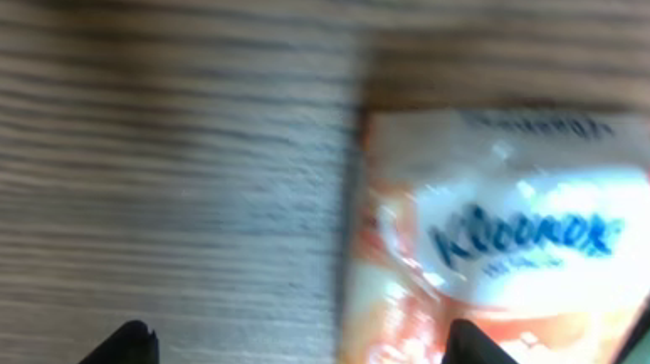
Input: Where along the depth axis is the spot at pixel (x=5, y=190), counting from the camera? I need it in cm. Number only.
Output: 11.6
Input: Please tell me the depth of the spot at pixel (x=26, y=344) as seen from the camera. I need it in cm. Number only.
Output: 14.9
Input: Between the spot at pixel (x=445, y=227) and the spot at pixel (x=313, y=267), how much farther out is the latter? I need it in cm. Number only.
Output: 4.0
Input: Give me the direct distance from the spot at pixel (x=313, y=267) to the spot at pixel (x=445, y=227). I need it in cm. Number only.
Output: 4.8
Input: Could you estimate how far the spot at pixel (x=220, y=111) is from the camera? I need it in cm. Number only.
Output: 10.5
